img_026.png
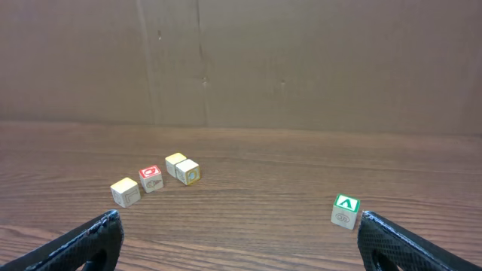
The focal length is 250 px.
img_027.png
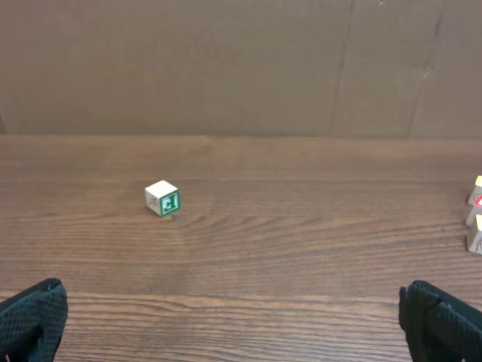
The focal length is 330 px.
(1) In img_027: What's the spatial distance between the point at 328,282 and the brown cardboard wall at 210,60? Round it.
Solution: about 0.42 m
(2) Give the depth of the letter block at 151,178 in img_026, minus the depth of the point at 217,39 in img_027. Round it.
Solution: -0.14 m
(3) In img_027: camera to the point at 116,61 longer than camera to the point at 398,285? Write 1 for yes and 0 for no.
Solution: 1
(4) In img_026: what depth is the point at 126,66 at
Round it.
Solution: about 0.62 m
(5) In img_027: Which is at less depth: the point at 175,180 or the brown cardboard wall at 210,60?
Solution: the point at 175,180
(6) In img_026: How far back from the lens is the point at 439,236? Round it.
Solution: about 0.31 m
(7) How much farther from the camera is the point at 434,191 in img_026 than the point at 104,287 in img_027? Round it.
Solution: 0.09 m
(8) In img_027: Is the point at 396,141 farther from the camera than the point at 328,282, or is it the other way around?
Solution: the point at 396,141
